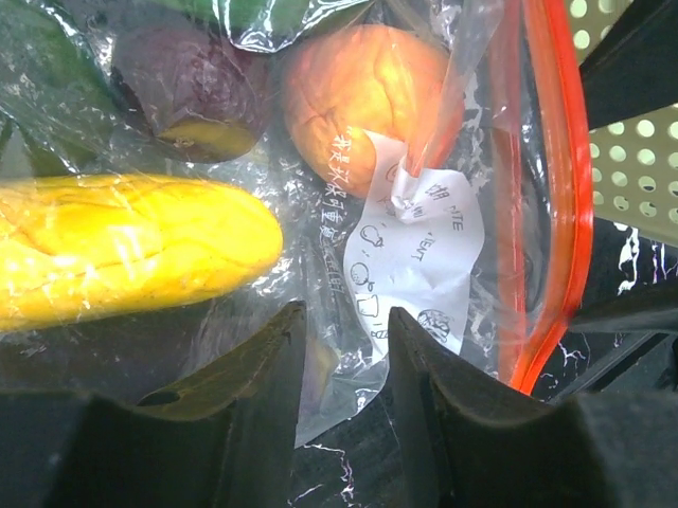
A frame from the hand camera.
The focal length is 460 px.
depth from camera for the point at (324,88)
About 0.148 metres
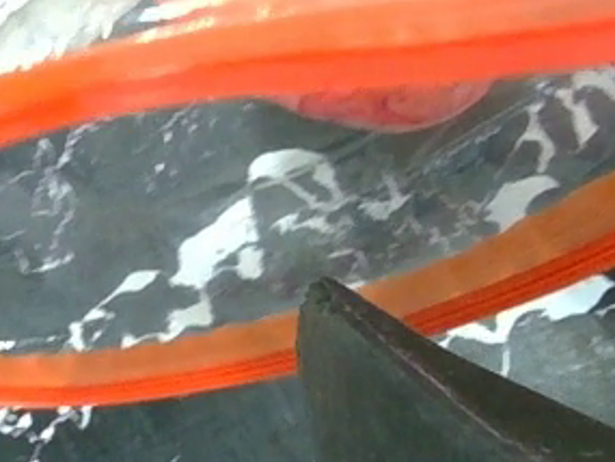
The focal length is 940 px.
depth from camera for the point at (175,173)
About 0.223 metres
